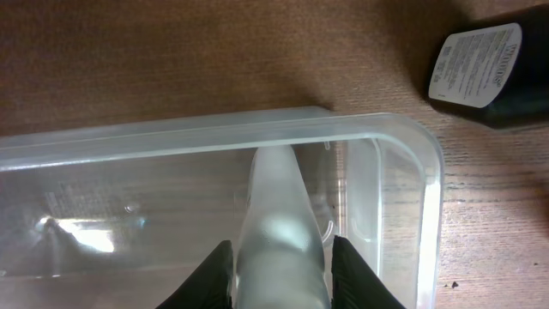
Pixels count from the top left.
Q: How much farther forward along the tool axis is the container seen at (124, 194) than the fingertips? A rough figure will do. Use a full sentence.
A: In the gripper's forward direction, the gap from the tips to the container seen at (124, 194) measures 0.10m.
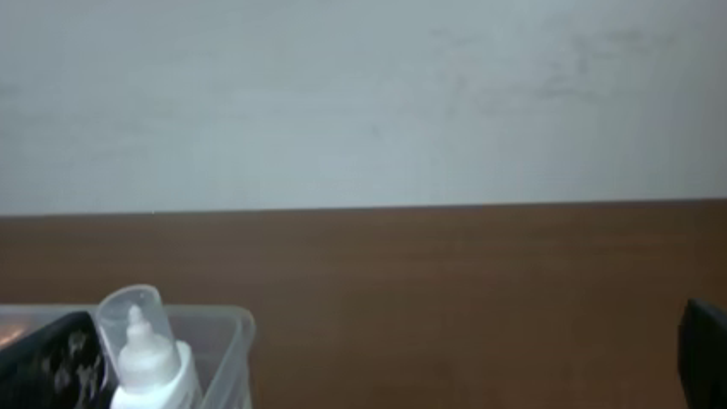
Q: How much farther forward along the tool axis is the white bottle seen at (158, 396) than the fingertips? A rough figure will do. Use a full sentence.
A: In the gripper's forward direction, the gap from the tips to the white bottle seen at (158, 396) measures 0.12m.
